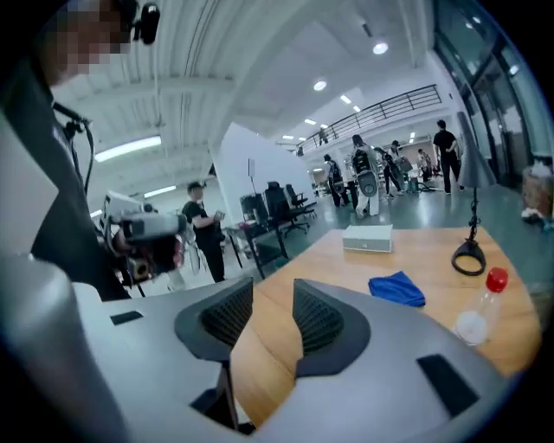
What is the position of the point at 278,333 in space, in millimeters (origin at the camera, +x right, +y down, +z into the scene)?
(6, 343, 316)

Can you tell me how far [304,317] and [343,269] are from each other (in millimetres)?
529

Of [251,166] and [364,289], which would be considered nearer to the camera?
[364,289]

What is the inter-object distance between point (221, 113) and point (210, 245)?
7.234 feet

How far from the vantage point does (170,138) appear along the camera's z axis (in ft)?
6.69

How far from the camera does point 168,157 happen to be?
236.1cm

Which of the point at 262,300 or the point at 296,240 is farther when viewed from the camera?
the point at 296,240

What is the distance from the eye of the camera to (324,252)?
711 millimetres

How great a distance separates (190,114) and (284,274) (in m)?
2.80

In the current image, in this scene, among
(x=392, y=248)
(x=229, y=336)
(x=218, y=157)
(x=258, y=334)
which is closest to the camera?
(x=229, y=336)

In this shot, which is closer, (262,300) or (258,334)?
(258,334)

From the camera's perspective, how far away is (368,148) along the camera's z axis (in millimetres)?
1803

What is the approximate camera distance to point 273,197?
274.6 cm

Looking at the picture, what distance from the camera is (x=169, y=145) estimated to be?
222.6cm

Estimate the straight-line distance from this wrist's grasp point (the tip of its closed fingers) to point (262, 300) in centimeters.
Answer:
46.9

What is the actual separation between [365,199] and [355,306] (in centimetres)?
264.7

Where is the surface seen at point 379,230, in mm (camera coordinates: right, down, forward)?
(529, 60, 566)

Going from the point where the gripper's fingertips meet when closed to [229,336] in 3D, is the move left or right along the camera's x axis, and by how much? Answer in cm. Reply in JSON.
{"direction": "left", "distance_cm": 2.6}

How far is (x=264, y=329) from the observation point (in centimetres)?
34.3

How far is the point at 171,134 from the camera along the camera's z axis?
1.93 meters

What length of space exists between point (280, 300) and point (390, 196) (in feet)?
13.46

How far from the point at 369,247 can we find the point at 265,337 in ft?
1.92

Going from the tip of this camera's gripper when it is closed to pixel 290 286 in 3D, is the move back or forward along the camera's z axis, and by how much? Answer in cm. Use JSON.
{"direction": "forward", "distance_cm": 41.4}

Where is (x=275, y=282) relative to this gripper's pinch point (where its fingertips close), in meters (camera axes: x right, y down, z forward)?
(0.005, 0.248, 0.474)

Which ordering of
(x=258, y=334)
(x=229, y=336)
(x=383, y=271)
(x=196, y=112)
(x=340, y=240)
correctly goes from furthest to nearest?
(x=196, y=112)
(x=340, y=240)
(x=383, y=271)
(x=258, y=334)
(x=229, y=336)

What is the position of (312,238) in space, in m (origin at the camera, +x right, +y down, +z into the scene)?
(0.636, 0.347, 2.255)

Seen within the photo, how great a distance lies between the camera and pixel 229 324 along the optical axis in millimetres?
72
